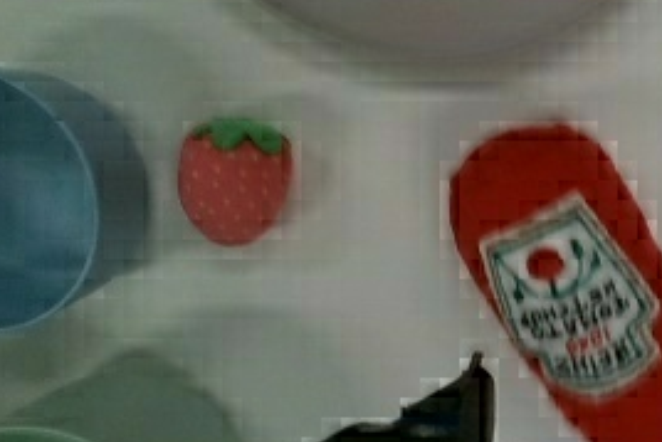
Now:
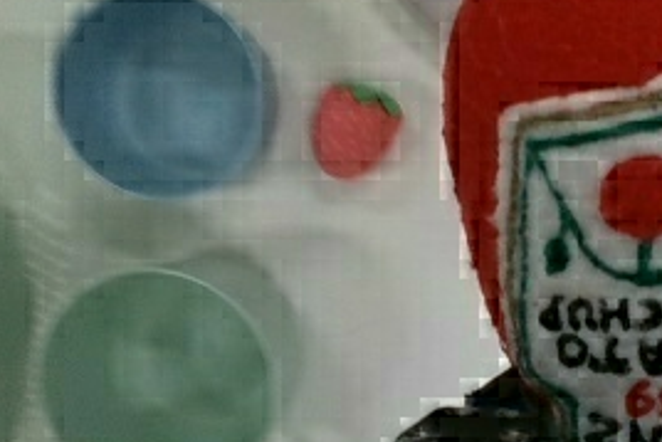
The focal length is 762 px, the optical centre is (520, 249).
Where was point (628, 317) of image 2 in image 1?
moved
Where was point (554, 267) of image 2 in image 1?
moved
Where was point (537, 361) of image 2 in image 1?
moved
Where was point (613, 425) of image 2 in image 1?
moved
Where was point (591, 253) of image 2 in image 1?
moved
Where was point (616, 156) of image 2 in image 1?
moved
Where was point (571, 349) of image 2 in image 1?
moved
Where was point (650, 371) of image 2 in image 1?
moved
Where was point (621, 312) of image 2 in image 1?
moved
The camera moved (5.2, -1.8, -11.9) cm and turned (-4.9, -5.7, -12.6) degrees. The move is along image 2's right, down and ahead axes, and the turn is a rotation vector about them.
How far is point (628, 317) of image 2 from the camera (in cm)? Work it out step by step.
In image 1: it moved, so can't triangulate
Depth ≈ 13.2 cm
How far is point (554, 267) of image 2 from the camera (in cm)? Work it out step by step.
In image 1: it moved, so can't triangulate
Depth ≈ 13.1 cm
